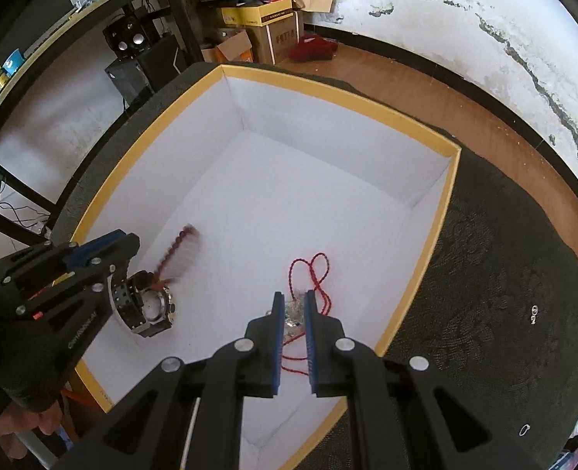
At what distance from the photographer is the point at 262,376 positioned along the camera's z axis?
67 mm

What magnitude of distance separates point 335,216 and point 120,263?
197 millimetres

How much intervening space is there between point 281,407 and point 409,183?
0.244m

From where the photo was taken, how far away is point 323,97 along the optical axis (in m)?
0.175

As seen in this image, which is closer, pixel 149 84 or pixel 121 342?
pixel 121 342

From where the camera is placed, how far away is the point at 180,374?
0.060 meters

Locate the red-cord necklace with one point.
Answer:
(315, 276)

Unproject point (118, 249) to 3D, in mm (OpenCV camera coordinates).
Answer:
(-120, 9, 135)

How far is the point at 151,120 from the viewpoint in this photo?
33.5cm

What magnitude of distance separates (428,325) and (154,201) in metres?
0.311

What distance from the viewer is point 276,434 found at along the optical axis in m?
0.163

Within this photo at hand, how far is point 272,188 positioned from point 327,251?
0.299ft

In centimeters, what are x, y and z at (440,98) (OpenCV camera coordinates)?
(78.5, -72.2, 89.9)

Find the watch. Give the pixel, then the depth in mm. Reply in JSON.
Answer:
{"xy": [149, 307], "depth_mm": 189}

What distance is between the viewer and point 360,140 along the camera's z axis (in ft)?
0.641

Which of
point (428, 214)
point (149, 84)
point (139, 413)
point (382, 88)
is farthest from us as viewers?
point (382, 88)

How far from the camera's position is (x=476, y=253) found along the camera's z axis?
0.690ft

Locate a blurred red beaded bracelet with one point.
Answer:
(182, 245)

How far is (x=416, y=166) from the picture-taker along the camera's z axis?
17.7 cm

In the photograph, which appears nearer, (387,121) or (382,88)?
(387,121)
